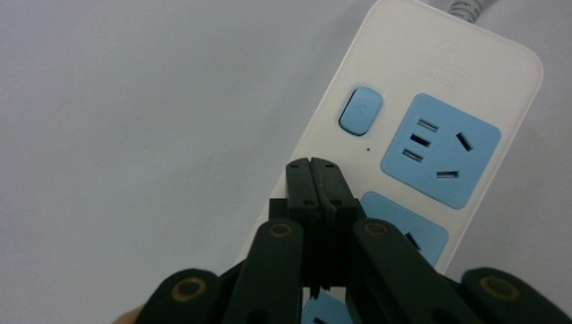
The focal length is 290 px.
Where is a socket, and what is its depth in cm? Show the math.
Position in the image: (440, 150)
Edges: (398, 128), (481, 172)
Size in the image = sqrt((481 - 398)**2 + (172 - 128)**2) = 94 px
True size ~ 3.4 cm
Depth = focal length * true size / size in the image = 290 * 3.4 / 94 = 10.5 cm
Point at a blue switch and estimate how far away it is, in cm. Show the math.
Position in the image: (360, 110)
Edges: (350, 132), (371, 89)
Size in the image = sqrt((371 - 350)**2 + (132 - 89)**2) = 48 px
True size ~ 1.9 cm
Depth = focal length * true size / size in the image = 290 * 1.9 / 48 = 11.5 cm
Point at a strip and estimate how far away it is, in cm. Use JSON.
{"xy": [433, 69], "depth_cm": 11.1}
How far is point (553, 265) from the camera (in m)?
0.126
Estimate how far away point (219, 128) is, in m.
0.150
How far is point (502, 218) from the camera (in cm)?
13.1
